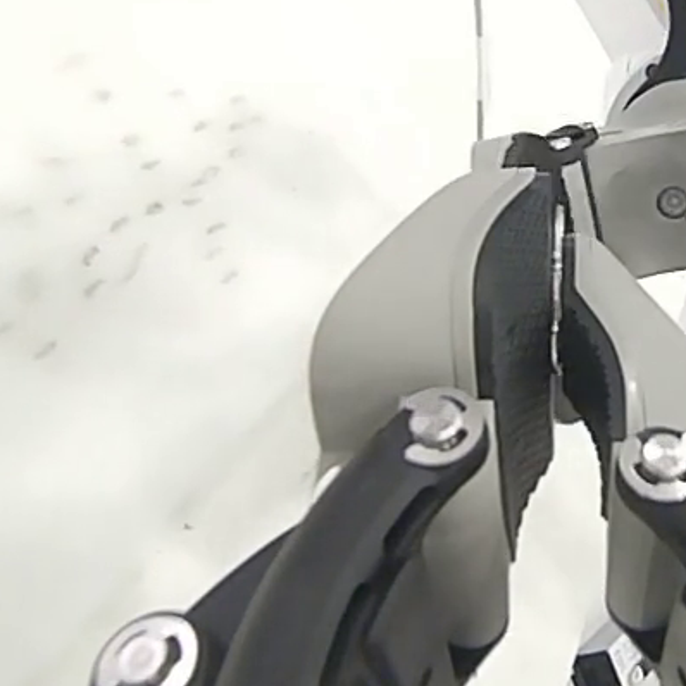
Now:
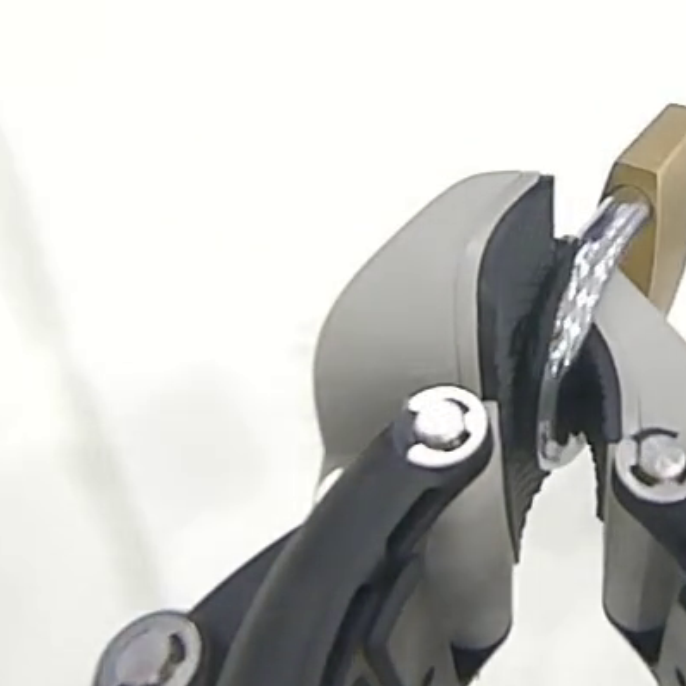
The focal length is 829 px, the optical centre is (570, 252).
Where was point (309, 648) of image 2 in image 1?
on the gripper
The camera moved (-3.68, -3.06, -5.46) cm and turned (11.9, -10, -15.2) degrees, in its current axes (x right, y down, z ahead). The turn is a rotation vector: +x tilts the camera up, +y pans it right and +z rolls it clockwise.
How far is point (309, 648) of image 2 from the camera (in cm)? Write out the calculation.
Same point in image 1: it moves with the camera, so can't triangulate
Estimated depth ≈ 6.9 cm
